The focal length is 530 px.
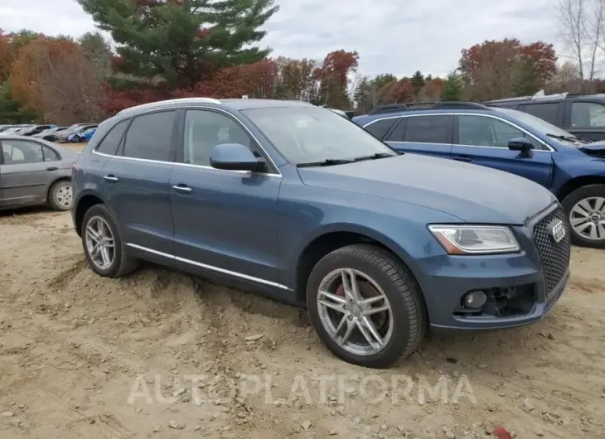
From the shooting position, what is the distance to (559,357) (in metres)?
3.46

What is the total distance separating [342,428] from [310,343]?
98cm

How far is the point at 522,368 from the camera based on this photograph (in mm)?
3350

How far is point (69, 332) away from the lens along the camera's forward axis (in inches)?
160

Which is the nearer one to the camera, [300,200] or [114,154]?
[300,200]

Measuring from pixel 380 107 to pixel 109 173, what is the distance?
452 cm

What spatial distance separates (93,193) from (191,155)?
144cm

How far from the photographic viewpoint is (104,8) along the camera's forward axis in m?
28.2

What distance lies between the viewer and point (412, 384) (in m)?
3.15

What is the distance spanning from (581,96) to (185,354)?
7410 mm

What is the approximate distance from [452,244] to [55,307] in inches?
135

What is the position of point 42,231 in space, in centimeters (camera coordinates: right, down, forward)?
(-374, 17, 766)

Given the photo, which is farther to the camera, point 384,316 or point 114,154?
point 114,154

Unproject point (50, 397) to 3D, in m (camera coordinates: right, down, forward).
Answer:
(-1.49, 1.05, 3.14)

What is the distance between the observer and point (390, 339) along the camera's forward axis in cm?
316

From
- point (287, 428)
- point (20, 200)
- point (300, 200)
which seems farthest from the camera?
point (20, 200)

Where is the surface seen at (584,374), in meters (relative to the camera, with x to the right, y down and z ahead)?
(1.72, 0.95, 3.24)

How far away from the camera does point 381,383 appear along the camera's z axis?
315 cm

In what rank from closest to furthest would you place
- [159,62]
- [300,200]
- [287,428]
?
[287,428] < [300,200] < [159,62]

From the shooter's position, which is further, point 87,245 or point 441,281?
point 87,245

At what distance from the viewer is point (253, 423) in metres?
2.86

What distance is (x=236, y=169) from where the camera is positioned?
3.63 metres

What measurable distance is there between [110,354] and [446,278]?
2.32 metres
